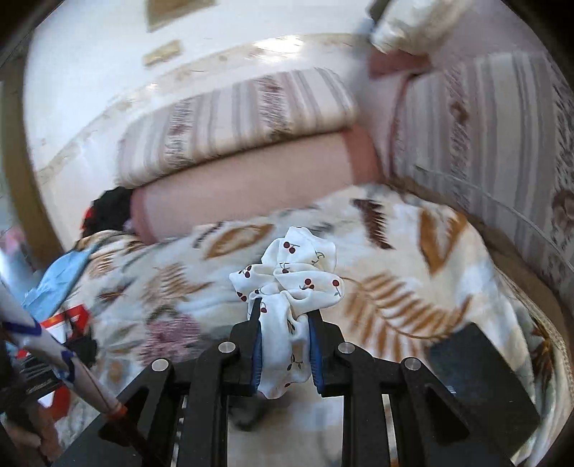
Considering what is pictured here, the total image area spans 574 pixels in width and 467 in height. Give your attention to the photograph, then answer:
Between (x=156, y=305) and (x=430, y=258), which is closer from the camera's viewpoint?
(x=430, y=258)

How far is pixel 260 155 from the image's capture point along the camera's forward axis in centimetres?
55.0

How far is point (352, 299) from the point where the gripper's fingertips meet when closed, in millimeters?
150

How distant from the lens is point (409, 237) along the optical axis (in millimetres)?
330

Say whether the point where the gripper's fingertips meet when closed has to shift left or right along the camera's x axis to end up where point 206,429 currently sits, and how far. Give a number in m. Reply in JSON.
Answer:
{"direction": "left", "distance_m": 0.020}

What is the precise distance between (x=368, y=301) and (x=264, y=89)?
607mm

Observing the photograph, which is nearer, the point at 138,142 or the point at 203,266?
the point at 203,266

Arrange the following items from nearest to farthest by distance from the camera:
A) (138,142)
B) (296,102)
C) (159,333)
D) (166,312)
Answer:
1. (159,333)
2. (166,312)
3. (296,102)
4. (138,142)

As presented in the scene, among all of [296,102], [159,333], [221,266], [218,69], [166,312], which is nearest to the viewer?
[159,333]

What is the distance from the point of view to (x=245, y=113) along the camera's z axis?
49.6cm

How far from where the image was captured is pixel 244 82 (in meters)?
0.56

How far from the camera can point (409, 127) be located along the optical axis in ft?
1.40

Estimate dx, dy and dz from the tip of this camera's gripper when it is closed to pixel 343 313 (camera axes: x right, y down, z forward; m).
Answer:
(0.069, 0.039, 0.111)

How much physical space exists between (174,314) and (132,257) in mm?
354

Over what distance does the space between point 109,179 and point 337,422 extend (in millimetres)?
1190

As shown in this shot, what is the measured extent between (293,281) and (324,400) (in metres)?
0.13

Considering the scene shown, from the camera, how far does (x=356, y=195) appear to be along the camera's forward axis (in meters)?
0.50

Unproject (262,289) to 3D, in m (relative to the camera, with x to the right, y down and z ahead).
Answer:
(-0.010, 0.021, 0.109)

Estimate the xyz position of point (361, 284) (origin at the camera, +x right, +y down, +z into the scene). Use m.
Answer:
(0.101, 0.047, 0.268)

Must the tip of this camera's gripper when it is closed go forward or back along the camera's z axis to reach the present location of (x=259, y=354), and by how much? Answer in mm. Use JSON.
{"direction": "back", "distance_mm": 49}

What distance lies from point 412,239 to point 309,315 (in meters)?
0.30

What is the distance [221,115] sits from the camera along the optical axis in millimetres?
508

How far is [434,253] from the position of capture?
279mm

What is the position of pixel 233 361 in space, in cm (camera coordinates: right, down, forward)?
(-1.8, 4.0, 7.0)

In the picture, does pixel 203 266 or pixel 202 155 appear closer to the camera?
pixel 203 266

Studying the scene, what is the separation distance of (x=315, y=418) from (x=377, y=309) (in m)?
0.14

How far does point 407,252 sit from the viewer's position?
304 millimetres
